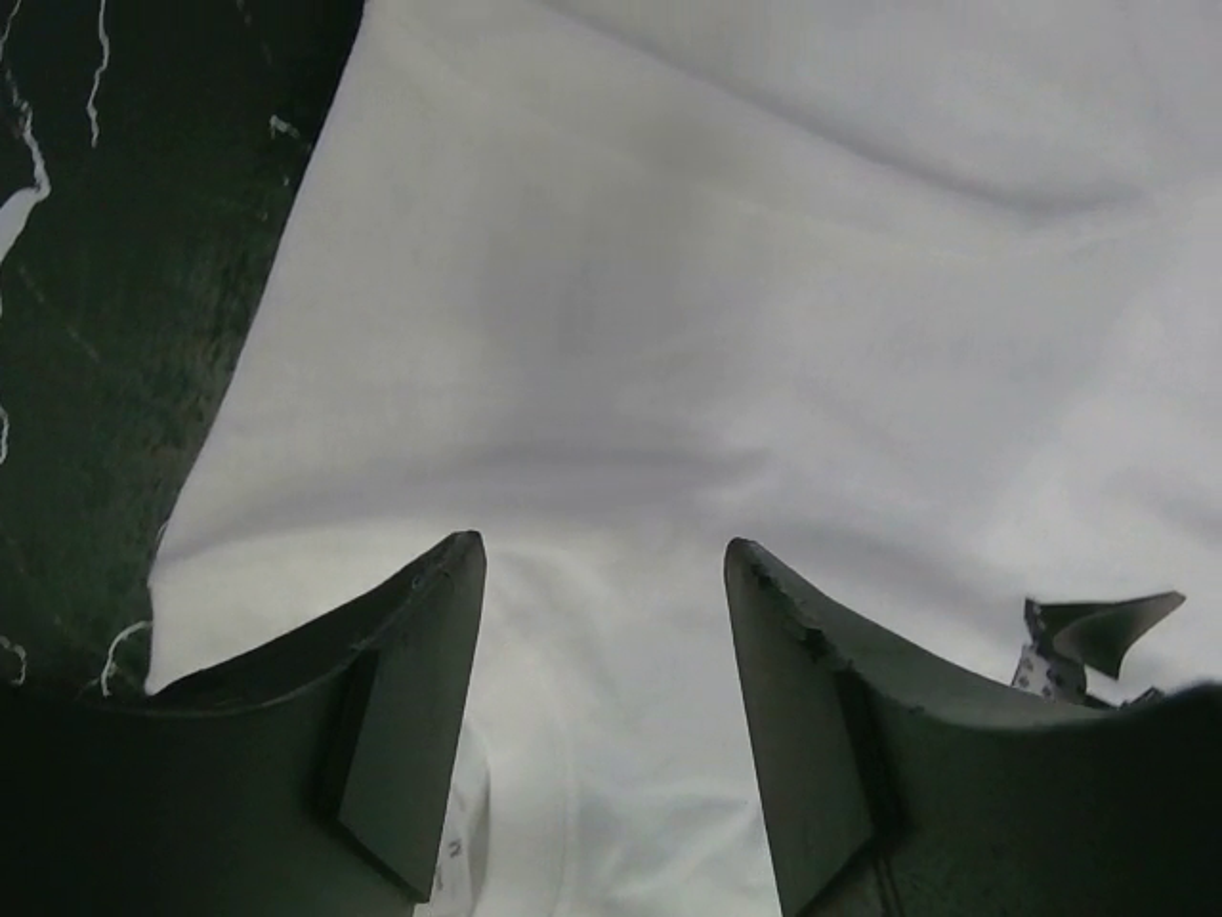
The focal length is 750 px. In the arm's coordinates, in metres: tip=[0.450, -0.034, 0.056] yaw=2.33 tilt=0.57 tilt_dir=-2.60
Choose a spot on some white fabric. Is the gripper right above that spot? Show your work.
White fabric: at (846, 281)
Spot straight below the gripper: (582, 490)
Error right in the picture ≈ 0.064 m
Error up in the picture ≈ 0.052 m
Picture right, in the arm's axes = (cos(yaw), sin(yaw)) = (cos(2.33), sin(2.33)) = (-0.688, 0.725)
Picture up, in the arm's axes = (-sin(yaw), cos(yaw)) = (-0.725, -0.688)
Move = error right × picture right + error up × picture up = 0.064 × (-0.688, 0.725) + 0.052 × (-0.725, -0.688) = (-0.082, 0.011) m
Target = tip + move = (0.450, -0.034) + (-0.082, 0.011) = (0.368, -0.023) m
Distance to move = √((-0.082)² + 0.011²) = 0.083 m
Lined up (within 0.02 m)? 0.083 ≥ 0.02, so no
